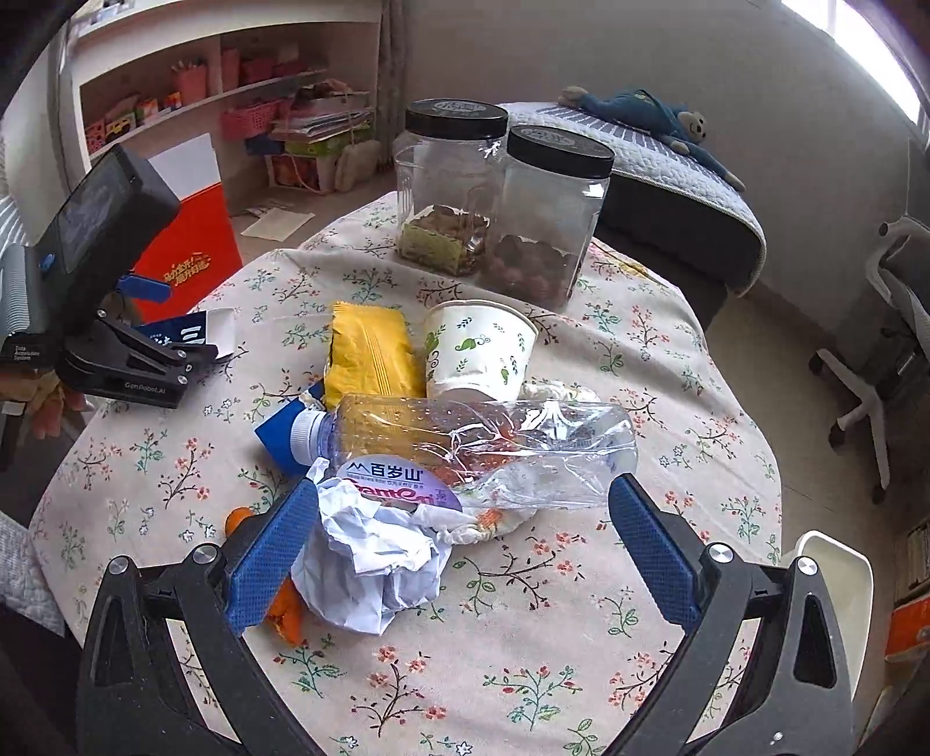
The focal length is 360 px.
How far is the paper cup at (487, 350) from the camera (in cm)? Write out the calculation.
True size ≈ 7.3 cm
Opposite edges: (425, 350), (531, 350)
Size in the image = 531 − 425 = 106 px
Distance = focal length × true size ÷ size in the image = 360 × 7.3 ÷ 106 = 24.8 cm
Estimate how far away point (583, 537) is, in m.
0.20
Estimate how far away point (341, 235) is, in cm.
38.9
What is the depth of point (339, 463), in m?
0.16
